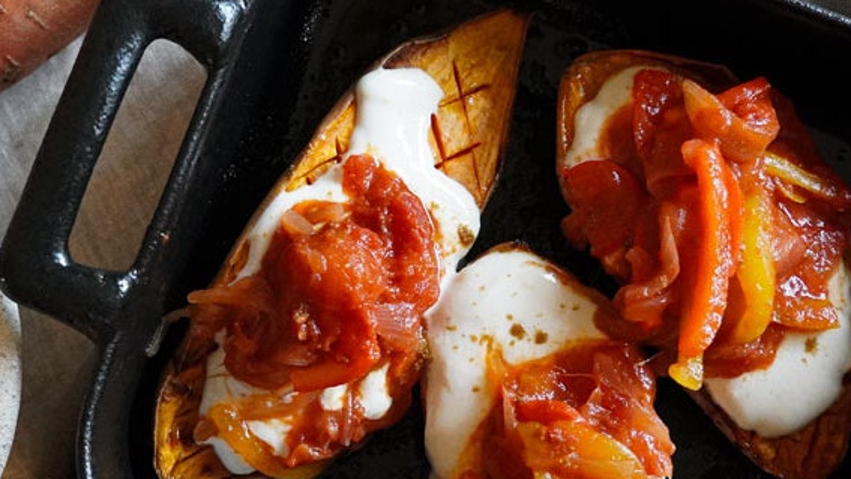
How wide is the sweet potato near (455, 153) where the fingers would close on it?
Answer: Approx. 2.1 inches
Distance of the sweet potato near (455, 153) from the lens?
Answer: Approx. 22.8 inches
How far do you reckon the pan handle near (84, 138) is from the sweet potato near (455, 153)?
Answer: Approx. 4.5 inches
How long is the sweet potato near (455, 153) from one end to the other?
Answer: Approx. 6.3 inches
